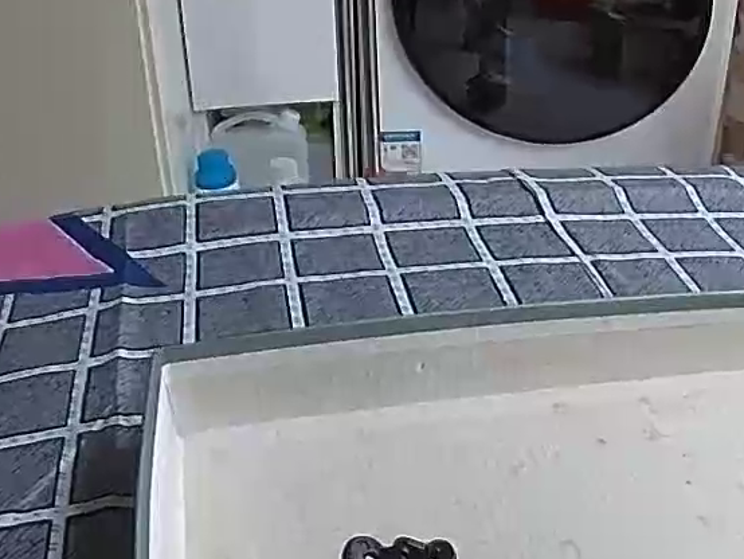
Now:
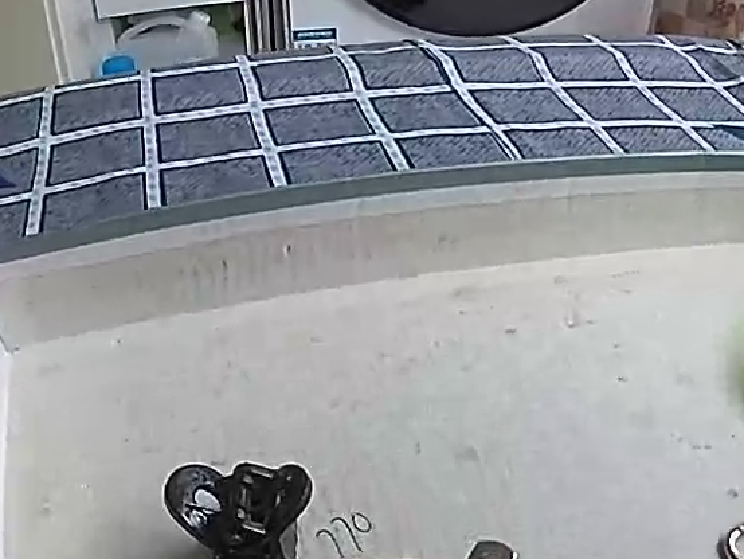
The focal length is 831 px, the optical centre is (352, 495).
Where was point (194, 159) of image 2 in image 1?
[327, 274]
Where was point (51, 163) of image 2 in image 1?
[199, 268]
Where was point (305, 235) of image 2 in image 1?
[433, 356]
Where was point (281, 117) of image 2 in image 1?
[400, 240]
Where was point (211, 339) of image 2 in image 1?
[356, 436]
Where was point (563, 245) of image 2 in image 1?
[642, 368]
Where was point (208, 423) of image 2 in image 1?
[355, 506]
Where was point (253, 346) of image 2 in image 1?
[391, 444]
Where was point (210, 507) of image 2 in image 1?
out of view
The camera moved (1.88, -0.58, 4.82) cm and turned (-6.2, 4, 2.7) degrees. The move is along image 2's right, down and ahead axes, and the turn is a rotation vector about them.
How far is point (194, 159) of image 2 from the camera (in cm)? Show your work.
Same point in image 1: (327, 274)
Lens distortion: too large to triangulate
Depth: about 28.0 cm
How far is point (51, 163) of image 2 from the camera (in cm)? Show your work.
Same point in image 1: (199, 268)
Lens distortion: too large to triangulate
Depth: about 28.5 cm
